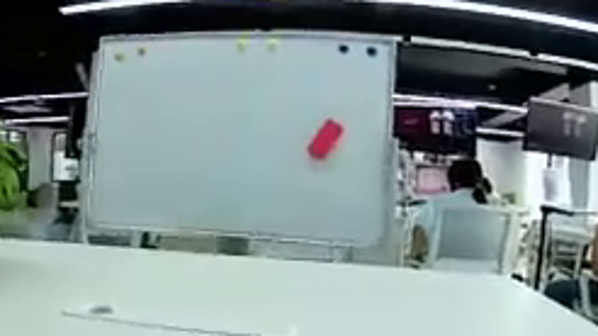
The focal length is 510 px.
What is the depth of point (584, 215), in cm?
313.6
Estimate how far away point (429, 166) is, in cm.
329.5
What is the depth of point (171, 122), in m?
1.46
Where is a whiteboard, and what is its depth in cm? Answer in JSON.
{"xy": [202, 120], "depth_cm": 143.9}
